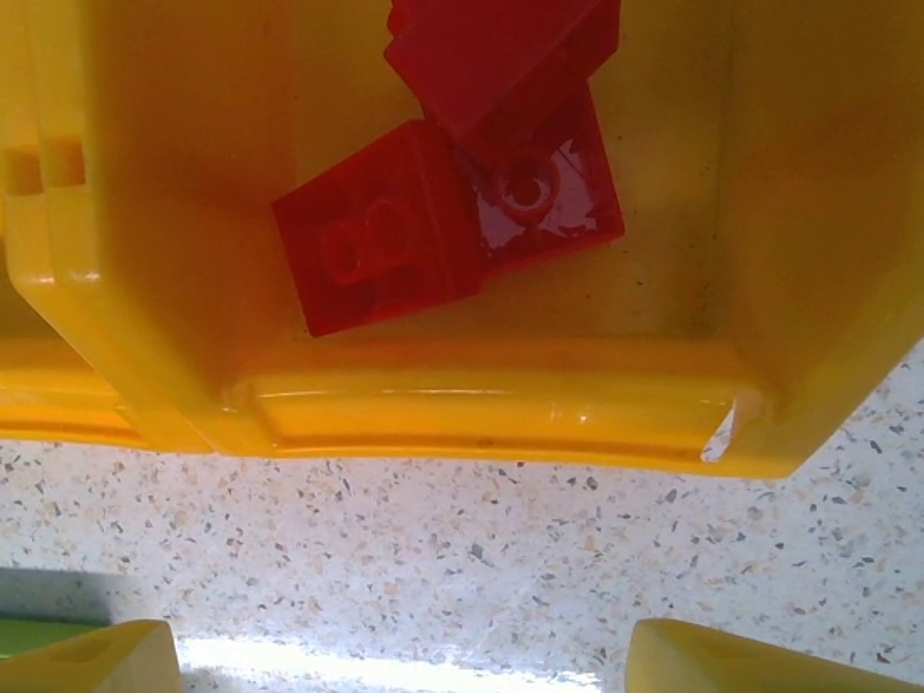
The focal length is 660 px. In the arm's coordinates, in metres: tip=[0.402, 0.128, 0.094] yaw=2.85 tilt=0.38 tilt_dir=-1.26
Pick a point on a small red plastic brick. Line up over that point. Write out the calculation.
Small red plastic brick: at (382, 241)
Going straight down, the gripper lands at: (469, 494)
Gap right in the picture ≈ -0.013 m
Gap up in the picture ≈ 0.061 m
Picture right, in the arm's axes = (cos(yaw), sin(yaw)) = (cos(2.85), sin(2.85)) = (-0.958, 0.287)
Picture up, in the arm's axes = (-sin(yaw), cos(yaw)) = (-0.287, -0.958)
Move = gap right · picture right + gap up · picture up = -0.013 · (-0.958, 0.287) + 0.061 · (-0.287, -0.958) = (-0.005, -0.062) m
New position = tip + move = (0.402, 0.128) + (-0.005, -0.062) = (0.397, 0.066) m
Distance to move = √((-0.005)² + (-0.062)²) = 0.062 m
Lined up before the move (within 0.02 m)? 0.062 ≥ 0.02, so no
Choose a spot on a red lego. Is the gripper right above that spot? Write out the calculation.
Red lego: at (549, 205)
Going straight down, the gripper lands at: (469, 494)
Gap right in the picture ≈ 0.019 m
Gap up in the picture ≈ 0.068 m
Picture right, in the arm's axes = (cos(yaw), sin(yaw)) = (cos(2.85), sin(2.85)) = (-0.958, 0.287)
Picture up, in the arm's axes = (-sin(yaw), cos(yaw)) = (-0.287, -0.958)
Move = gap right · picture right + gap up · picture up = 0.019 · (-0.958, 0.287) + 0.068 · (-0.287, -0.958) = (-0.038, -0.060) m
New position = tip + move = (0.402, 0.128) + (-0.038, -0.060) = (0.364, 0.068) m
Distance to move = √((-0.038)² + (-0.060)²) = 0.071 m
Lined up (within 0.02 m)? 0.071 ≥ 0.02, so no
